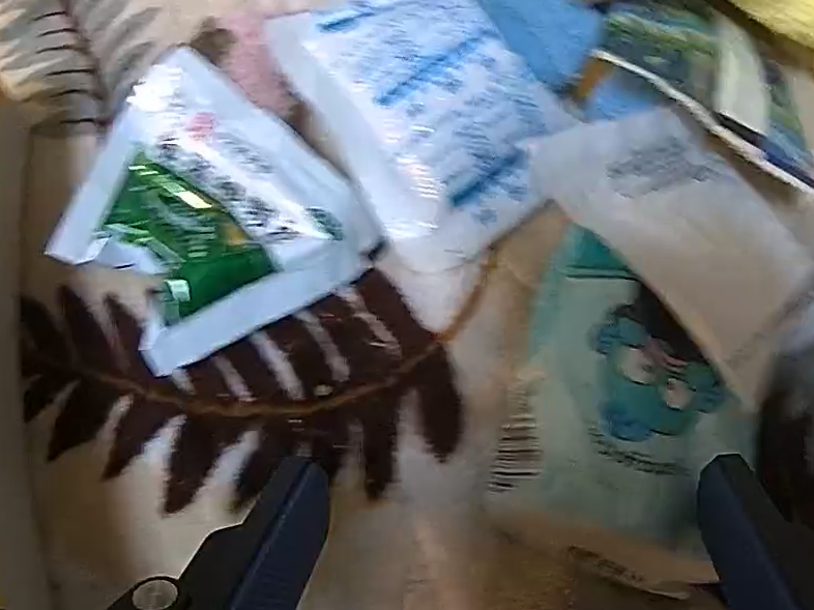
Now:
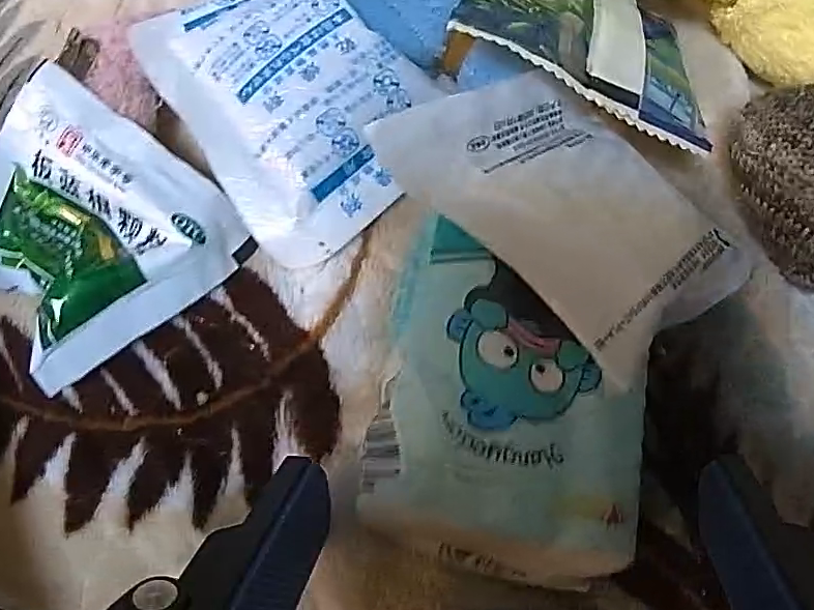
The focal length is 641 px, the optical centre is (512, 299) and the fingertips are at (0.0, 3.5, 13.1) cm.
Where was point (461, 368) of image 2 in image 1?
[605, 380]
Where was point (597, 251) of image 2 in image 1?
[724, 279]
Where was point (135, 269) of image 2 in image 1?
[264, 258]
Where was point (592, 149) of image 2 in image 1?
[717, 184]
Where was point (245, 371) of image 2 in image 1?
[370, 368]
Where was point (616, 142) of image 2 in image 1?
[736, 179]
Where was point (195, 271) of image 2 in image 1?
[327, 266]
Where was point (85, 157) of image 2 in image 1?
[218, 144]
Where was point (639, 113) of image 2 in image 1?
[763, 152]
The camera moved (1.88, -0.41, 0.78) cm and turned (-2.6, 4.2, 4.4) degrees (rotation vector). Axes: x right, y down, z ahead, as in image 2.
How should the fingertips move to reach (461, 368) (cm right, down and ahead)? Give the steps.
In image 1: (605, 380)
Lens distortion: small
Corrected for the turn = (605, 380) rotated by (2.6, -4.2, -4.4) degrees = (562, 345)
Disparity in x = 562 − 461 = 101 px
Pixels from centre = 562 − 512 = 50 px
Depth = (focal length × move right − pixels from centre × move ahead) / disparity = (641 × 1.88 − 50 × 0.78) / 101 = (1205.08 − 39) / 101 = 1166.08 / 101 = 11.5 cm
Right of the camera = (x − centre x) × depth / focal length = (461 − 512) × 11.5 / 641 = -0.9 cm
Down from the camera = (y − centre y) × depth / focal length = (368 − 299) × 11.5 / 641 = 1.2 cm
From the fingertips = (right, down, depth) − fingertips = (-0.9, 1.2, 11.5) − (0.0, 3.5, 13.1) = (-0.9, -2.3, -1.6) cm
If I closed now, would that point be between the fingertips? no
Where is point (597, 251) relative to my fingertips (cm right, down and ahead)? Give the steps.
In image 1: (724, 279)
Lens distortion: too large to triangulate
Depth by eye ≈ 12.8 cm
Right of the camera = (x − centre x) × depth / focal length = (597 − 512) × 12.8 / 641 = 1.7 cm
Down from the camera = (y − centre y) × depth / focal length = (251 − 299) × 12.8 / 641 = -1.0 cm
From the fingertips = (right, down, depth) − fingertips = (1.7, -1.0, 12.8) − (0.0, 3.5, 13.1) = (1.7, -4.5, -0.3) cm
If I closed now, would that point be between the fingertips? no
